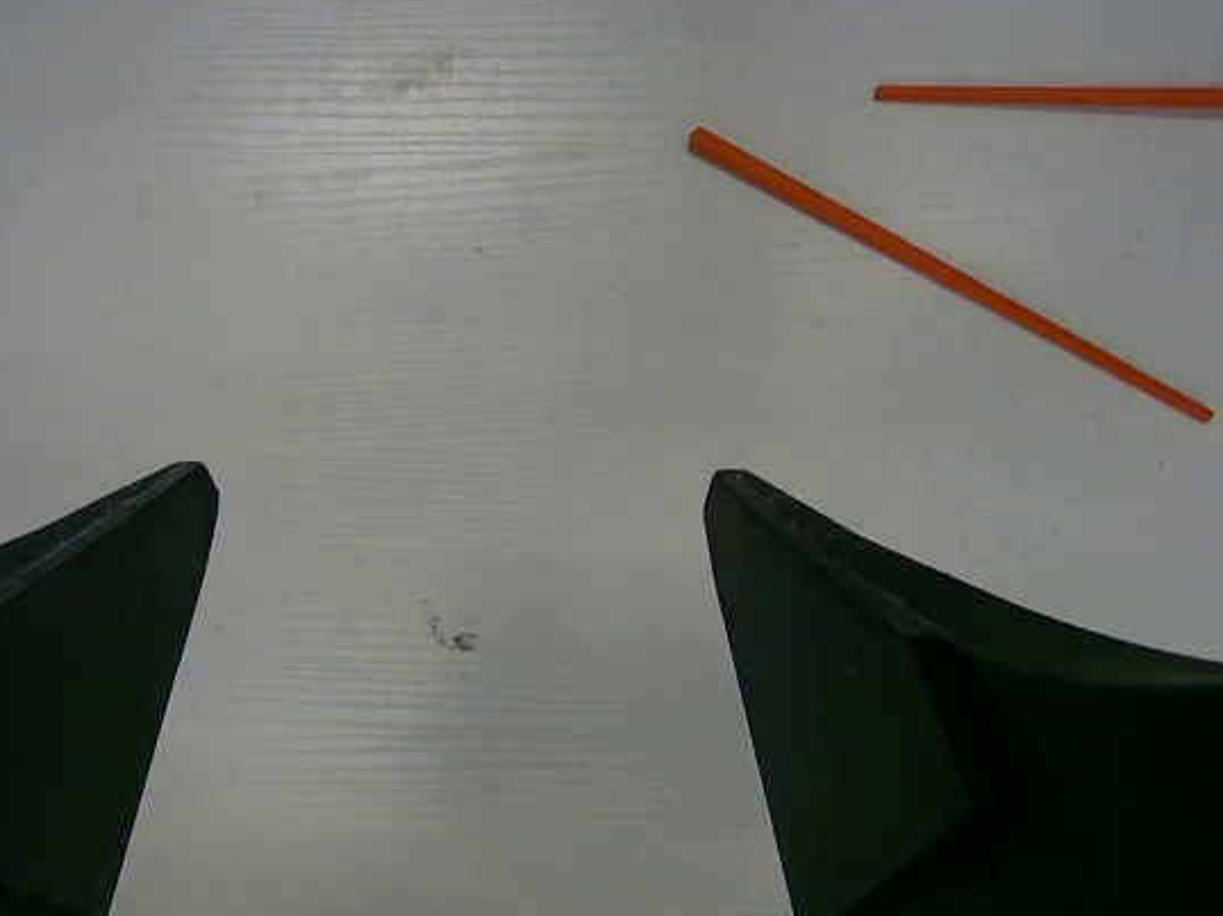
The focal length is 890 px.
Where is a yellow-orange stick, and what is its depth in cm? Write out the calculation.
Location: (705, 144)
Edge pixels: (691, 136), (1207, 419)
Span in pixels = sqrt((1207 - 691)^2 + (419 - 136)^2) = 589 px
Real span: about 18.6 cm
Depth = focal length * real span / span in pixels = 890 * 18.6 / 589 = 28.1 cm
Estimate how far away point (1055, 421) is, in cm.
28.2
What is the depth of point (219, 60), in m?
0.29
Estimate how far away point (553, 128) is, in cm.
28.9
